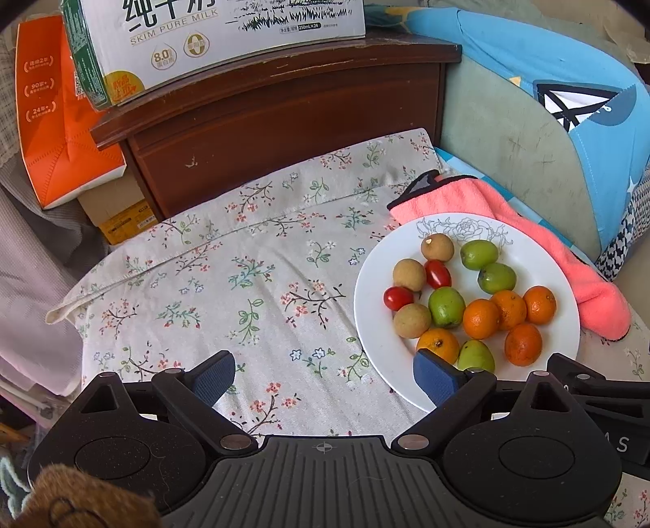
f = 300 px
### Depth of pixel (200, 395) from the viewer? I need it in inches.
3.9

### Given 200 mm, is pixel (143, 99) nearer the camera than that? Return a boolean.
false

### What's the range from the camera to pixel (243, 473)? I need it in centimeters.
5.0

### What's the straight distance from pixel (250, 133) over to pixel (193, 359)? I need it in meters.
0.260

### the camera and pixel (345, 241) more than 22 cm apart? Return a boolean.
true

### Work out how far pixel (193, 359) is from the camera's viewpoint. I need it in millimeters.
243

